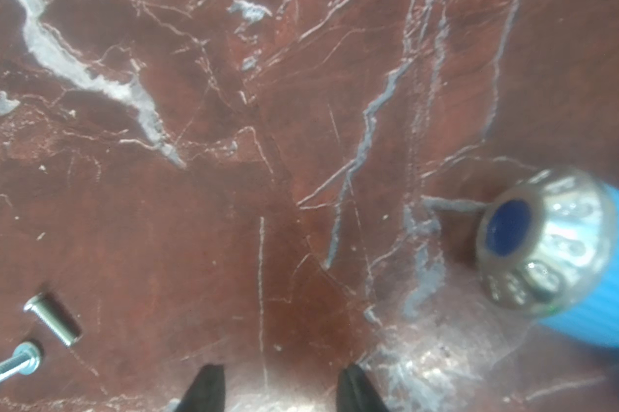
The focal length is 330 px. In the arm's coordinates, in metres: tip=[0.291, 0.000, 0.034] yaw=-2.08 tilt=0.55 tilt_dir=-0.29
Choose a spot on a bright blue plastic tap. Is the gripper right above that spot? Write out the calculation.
Bright blue plastic tap: at (586, 259)
Spot straight below the gripper: (290, 348)
Error right in the image ≈ 0.070 m
Error up in the image ≈ 0.035 m
Image right, in the arm's axes = (cos(yaw), sin(yaw)) = (cos(-2.08), sin(-2.08)) = (-0.487, -0.873)
Image up, in the arm's axes = (-sin(yaw), cos(yaw)) = (0.873, -0.487)
Move = error right × image right + error up × image up = 0.070 × (-0.487, -0.873) + 0.035 × (0.873, -0.487) = (-0.004, -0.078) m
New position = tip + move = (0.291, 0.000) + (-0.004, -0.078) = (0.287, -0.078) m
Distance to move = √((-0.004)² + (-0.078)²) = 0.078 m
Lined up (within 0.02 m)? 0.078 ≥ 0.02, so no
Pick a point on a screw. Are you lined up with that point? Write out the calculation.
Screw: at (22, 363)
Spot straight below the gripper: (290, 348)
Error right in the image ≈ -0.103 m
Error up in the image ≈ -0.009 m
Image right, in the arm's axes = (cos(yaw), sin(yaw)) = (cos(-2.08), sin(-2.08)) = (-0.487, -0.873)
Image up, in the arm's axes = (-sin(yaw), cos(yaw)) = (0.873, -0.487)
Move = error right × image right + error up × image up = -0.103 × (-0.487, -0.873) + (-0.009) × (0.873, -0.487) = (0.042, 0.094) m
New position = tip + move = (0.291, 0.000) + (0.042, 0.094) = (0.333, 0.094) m
Distance to move = √(0.042² + 0.094²) = 0.103 m
Lined up (within 0.02 m)? 0.103 ≥ 0.02, so no
